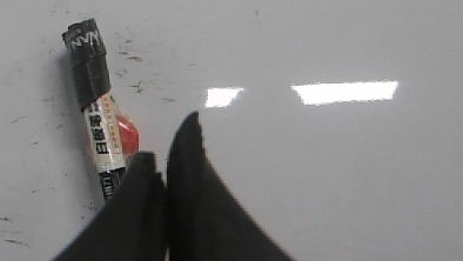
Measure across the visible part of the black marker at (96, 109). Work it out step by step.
True size ≈ 1.7 cm
Edge pixels: (82, 113), (114, 105)
Apparent size = √((114 - 82)² + (113 - 105)²) = 33 px
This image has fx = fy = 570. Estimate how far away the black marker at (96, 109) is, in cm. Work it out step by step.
Depth = focal length · true size / apparent size = 570 · 1.7 / 33 = 29.4 cm
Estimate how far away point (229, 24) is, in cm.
33.9
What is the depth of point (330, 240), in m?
0.325
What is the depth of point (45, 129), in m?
0.330
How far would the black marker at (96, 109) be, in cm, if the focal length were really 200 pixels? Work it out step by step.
Depth = focal length · true size / apparent size = 200 · 1.7 / 33 = 10.3 cm
